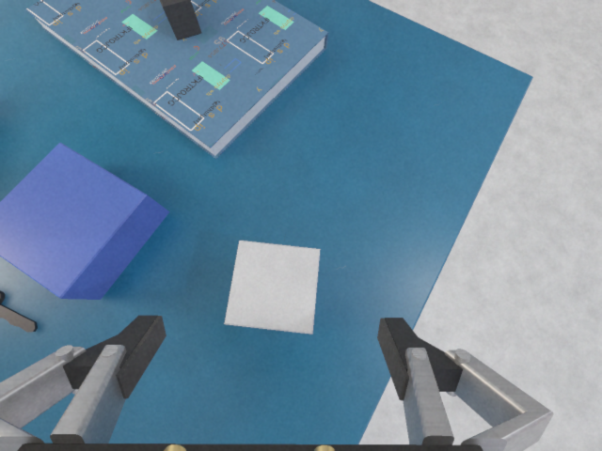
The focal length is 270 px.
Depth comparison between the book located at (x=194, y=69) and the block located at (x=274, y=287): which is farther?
book
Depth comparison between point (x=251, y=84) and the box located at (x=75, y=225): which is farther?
point (x=251, y=84)
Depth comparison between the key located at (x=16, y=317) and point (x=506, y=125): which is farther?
point (x=506, y=125)
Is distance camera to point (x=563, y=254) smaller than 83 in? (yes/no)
Yes
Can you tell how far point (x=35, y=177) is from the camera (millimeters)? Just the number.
171
